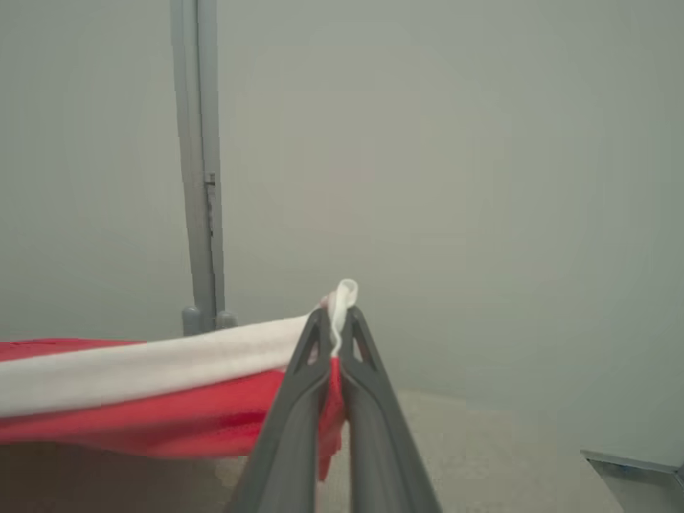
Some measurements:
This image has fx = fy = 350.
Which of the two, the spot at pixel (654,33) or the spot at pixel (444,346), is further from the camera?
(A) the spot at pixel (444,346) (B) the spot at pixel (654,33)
A
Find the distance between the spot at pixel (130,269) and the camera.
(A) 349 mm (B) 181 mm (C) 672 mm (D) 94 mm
C
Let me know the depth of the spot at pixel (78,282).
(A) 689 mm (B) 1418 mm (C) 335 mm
A
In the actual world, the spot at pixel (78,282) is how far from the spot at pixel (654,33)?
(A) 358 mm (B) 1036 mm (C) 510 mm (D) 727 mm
B
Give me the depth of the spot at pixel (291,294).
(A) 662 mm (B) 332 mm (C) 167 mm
A
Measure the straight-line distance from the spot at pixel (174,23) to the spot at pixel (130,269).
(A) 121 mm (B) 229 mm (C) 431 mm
C
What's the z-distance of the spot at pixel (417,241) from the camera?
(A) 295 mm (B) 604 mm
B
